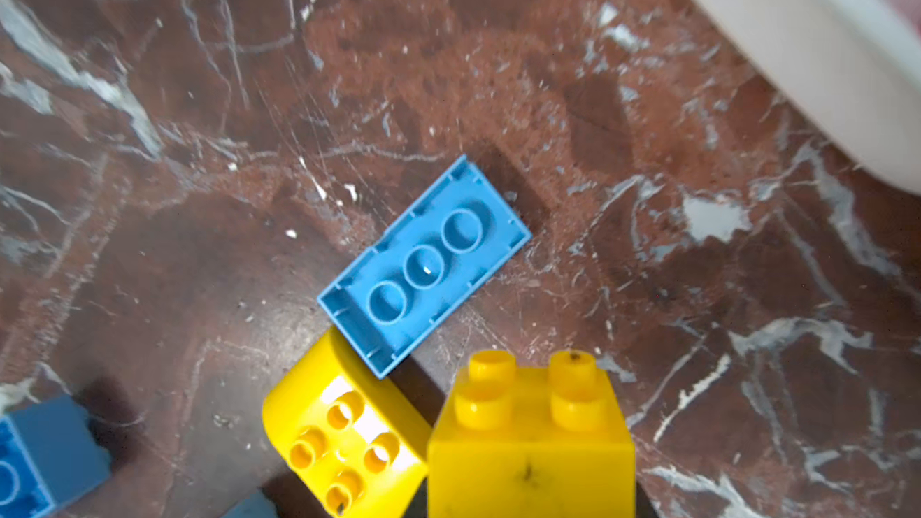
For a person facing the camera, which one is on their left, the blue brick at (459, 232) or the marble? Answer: The blue brick.
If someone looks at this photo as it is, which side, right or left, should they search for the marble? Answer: Left.
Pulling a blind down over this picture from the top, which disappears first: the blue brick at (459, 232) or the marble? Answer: The marble.
